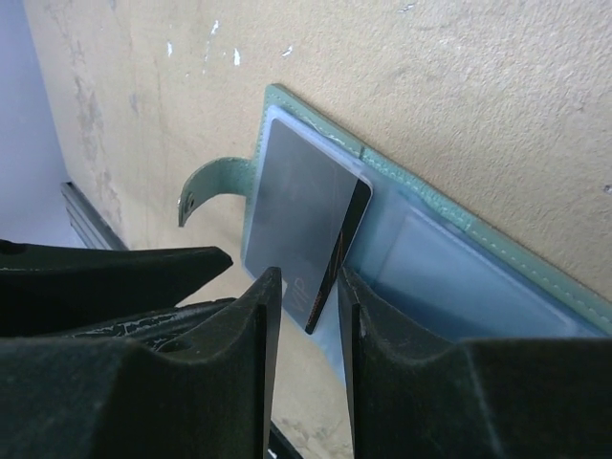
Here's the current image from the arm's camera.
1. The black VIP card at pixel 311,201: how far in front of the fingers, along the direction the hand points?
0.021 m
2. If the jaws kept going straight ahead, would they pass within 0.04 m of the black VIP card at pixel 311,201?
yes
